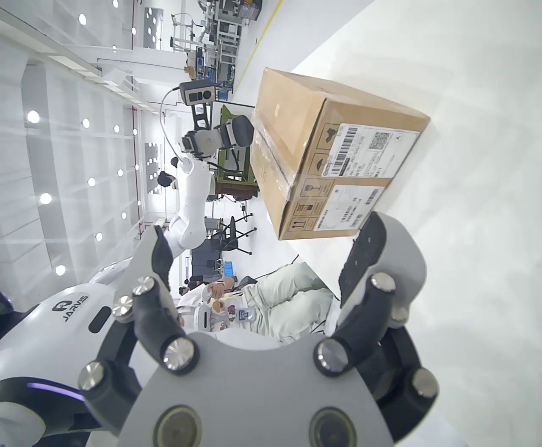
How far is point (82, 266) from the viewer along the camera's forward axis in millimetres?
4375

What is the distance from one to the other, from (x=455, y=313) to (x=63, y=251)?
580.2 centimetres

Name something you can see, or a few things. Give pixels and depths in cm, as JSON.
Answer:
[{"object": "box", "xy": [292, 127], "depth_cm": 29.1}, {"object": "desk", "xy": [465, 127], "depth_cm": 21.1}]

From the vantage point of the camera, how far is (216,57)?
15.048 ft

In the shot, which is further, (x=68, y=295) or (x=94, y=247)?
(x=94, y=247)

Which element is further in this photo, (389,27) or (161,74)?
(161,74)

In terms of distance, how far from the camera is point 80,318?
1.212 ft

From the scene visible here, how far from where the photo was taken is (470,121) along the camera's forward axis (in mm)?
206

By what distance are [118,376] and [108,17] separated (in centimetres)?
728.0

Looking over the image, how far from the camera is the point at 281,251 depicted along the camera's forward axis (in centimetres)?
226.8

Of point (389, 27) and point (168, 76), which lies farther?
point (168, 76)

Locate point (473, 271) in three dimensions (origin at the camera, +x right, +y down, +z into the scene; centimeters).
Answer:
(23.8, 6.7, 20.7)

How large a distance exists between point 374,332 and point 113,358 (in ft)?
0.290

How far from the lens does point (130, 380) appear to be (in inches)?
2.52

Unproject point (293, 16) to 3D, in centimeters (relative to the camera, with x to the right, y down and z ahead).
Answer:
(32.8, -218.2, 208.4)

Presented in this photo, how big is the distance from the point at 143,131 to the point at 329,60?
7.351 metres

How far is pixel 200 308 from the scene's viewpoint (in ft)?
3.405

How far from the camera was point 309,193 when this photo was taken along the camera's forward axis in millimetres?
301
